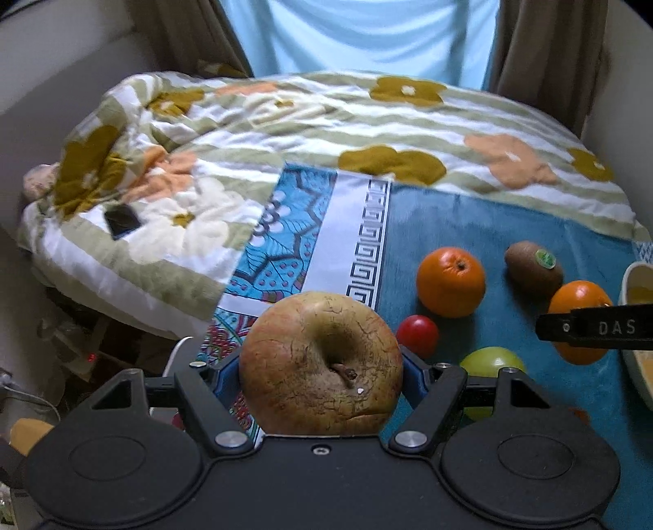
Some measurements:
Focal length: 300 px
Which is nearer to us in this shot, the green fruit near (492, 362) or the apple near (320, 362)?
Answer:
Of the apple near (320, 362) and the green fruit near (492, 362), the one nearer the lens is the apple.
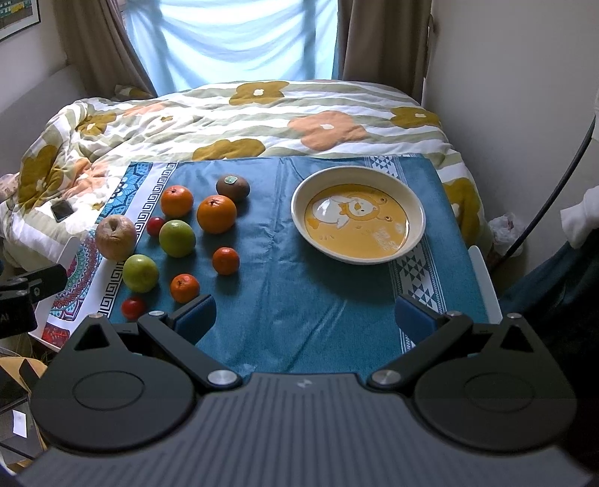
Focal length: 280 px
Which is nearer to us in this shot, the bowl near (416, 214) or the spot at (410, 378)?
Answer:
Of the spot at (410, 378) and the bowl near (416, 214), the one nearer the lens is the spot at (410, 378).
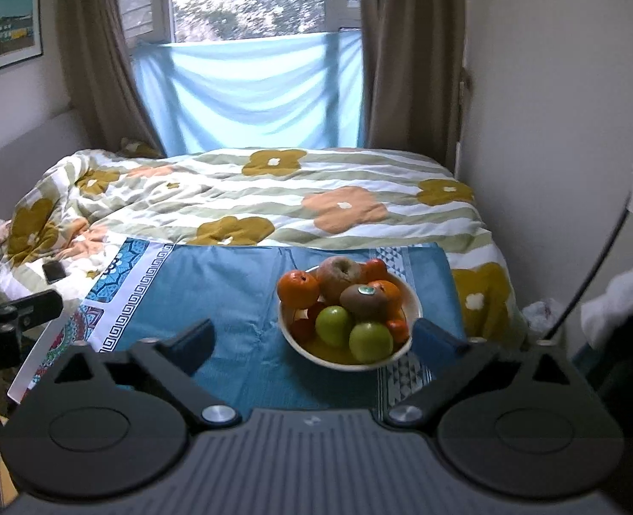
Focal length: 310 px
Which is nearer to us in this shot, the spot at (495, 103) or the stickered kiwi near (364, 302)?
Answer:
Of the stickered kiwi near (364, 302) and the spot at (495, 103), the one nearer the lens is the stickered kiwi near (364, 302).
